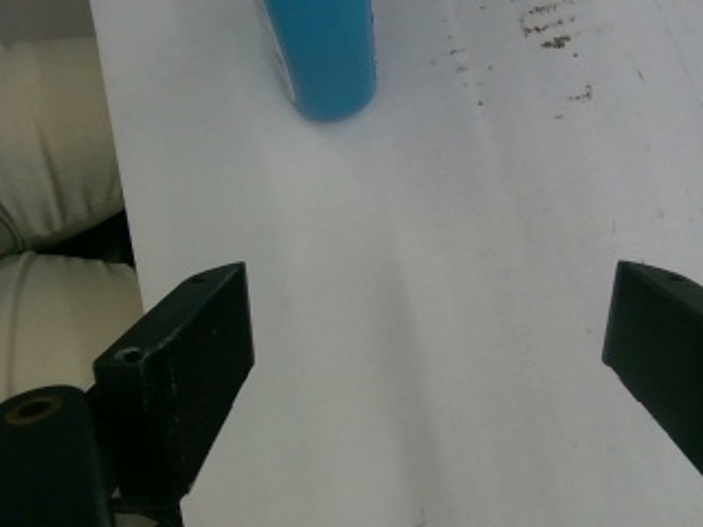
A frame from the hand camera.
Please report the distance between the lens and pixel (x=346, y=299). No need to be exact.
It's roughly 23 centimetres from the lens.

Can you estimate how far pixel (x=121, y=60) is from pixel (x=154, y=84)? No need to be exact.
It comes to 2 centimetres.

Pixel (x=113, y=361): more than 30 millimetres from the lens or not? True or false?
true

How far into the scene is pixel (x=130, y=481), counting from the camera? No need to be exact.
I'd say 7 centimetres.

